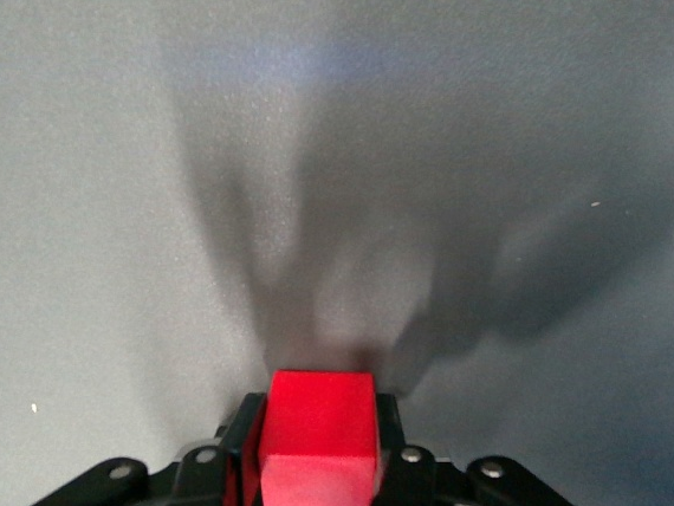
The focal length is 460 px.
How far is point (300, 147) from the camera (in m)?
0.122
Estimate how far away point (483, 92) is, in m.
0.112
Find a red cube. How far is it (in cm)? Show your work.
Location: (321, 443)
Edge pixels: (259, 445), (380, 448)
Size in the image = sqrt((380 - 259)^2 + (448 - 445)^2) = 121 px
True size ≈ 3.4 cm
Distance = focal length * true size / size in the image = 460 * 3.4 / 121 = 12.9 cm
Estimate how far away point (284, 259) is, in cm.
13.9
